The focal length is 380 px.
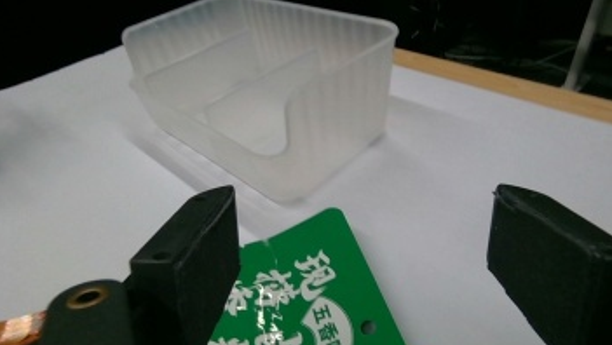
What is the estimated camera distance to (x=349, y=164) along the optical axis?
1.026ft

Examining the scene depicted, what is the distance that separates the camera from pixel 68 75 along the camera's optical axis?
0.542 m

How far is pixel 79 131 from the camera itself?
1.388 ft

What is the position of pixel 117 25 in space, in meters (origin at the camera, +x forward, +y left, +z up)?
(1.290, 0.615, 0.483)

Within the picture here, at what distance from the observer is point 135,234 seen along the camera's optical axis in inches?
11.50

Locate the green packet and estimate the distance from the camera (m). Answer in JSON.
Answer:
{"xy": [311, 319], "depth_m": 0.203}

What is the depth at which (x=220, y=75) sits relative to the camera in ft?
1.314

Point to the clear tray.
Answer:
[262,94]

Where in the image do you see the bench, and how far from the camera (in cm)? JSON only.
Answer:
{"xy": [501, 147], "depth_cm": 30.4}

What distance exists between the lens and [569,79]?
4.761 ft

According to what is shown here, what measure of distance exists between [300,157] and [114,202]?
0.173m

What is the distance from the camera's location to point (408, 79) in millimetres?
406

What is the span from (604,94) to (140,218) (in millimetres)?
1833

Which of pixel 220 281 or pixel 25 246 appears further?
pixel 25 246

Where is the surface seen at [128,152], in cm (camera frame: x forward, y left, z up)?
(37.9, 17.2, 1.9)

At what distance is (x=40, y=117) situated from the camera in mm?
460

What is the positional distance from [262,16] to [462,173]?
0.816 feet

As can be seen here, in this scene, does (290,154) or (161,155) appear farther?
(161,155)

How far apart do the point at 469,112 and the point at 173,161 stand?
0.912 feet

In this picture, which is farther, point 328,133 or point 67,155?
point 67,155
